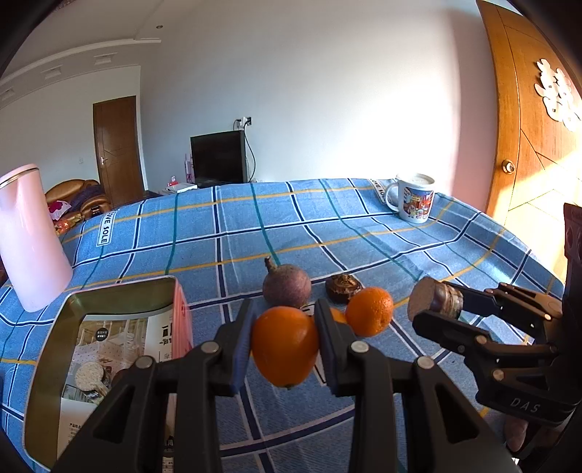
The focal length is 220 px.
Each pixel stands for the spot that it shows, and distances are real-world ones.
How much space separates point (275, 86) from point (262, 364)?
5.504 feet

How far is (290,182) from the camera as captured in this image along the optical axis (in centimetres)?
46.4

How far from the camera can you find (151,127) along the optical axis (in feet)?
9.058

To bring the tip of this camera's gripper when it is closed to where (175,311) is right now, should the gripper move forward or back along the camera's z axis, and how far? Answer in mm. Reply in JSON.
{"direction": "forward", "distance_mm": 25}

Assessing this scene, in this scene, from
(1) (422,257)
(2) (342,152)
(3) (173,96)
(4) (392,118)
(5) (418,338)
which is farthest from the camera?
(3) (173,96)

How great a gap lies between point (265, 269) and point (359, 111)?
1173 mm

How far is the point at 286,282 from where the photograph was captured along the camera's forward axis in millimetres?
204

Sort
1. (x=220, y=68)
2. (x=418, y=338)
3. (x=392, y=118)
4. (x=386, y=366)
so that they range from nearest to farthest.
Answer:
(x=386, y=366) → (x=418, y=338) → (x=392, y=118) → (x=220, y=68)

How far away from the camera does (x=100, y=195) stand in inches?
90.07

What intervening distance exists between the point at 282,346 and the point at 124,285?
0.610 feet

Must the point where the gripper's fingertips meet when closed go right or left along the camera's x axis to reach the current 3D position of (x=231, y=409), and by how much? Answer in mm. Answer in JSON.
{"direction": "left", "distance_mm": 39}

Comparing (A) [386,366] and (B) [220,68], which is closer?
(A) [386,366]

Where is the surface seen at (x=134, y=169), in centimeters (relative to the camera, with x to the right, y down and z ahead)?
(-287.0, -151.2, 333.4)

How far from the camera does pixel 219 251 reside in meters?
0.328

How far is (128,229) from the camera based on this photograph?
0.341 meters

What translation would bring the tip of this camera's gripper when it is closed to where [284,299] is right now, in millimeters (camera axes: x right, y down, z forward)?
(1, 12, 73)

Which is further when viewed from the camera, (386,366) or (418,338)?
(418,338)

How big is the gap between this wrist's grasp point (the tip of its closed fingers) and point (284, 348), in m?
0.040

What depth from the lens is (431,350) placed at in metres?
0.161

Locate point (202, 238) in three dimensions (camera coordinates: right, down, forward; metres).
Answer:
(-0.137, -0.018, 0.354)

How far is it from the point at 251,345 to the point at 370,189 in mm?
495

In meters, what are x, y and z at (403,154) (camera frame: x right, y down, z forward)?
(0.629, -0.503, 0.979)

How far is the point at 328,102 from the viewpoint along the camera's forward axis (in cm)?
110.8

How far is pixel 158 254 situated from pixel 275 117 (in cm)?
143.2

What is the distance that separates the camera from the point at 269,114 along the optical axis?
1405mm

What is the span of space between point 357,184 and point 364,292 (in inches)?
15.00

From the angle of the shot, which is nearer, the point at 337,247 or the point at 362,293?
the point at 362,293
